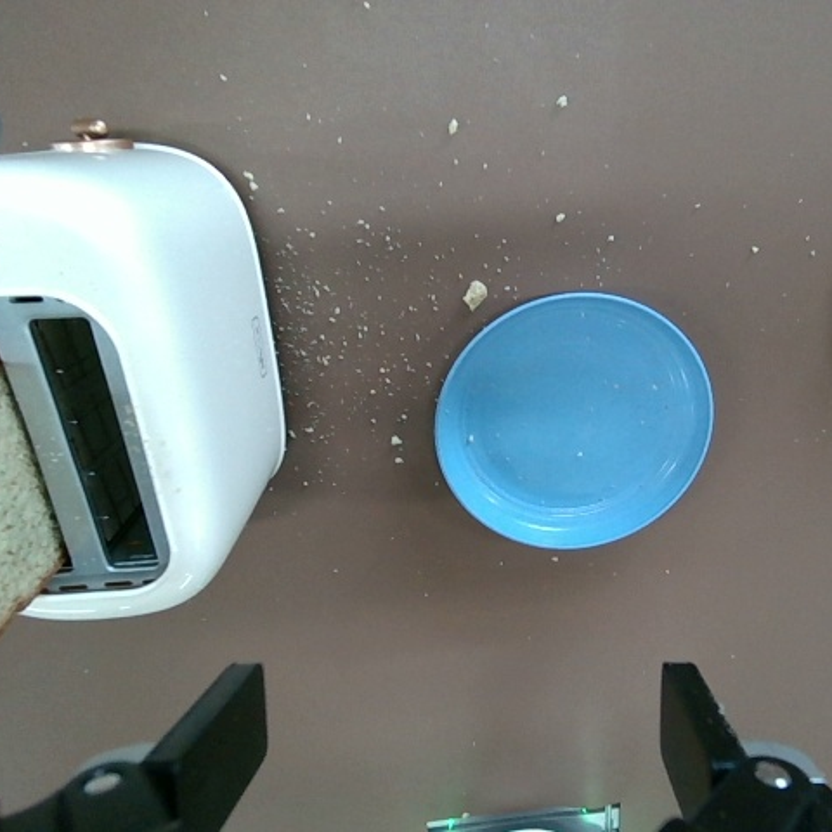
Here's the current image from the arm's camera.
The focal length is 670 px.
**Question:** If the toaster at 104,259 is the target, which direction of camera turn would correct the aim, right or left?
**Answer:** left

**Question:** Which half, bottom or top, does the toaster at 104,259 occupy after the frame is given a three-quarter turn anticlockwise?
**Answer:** top

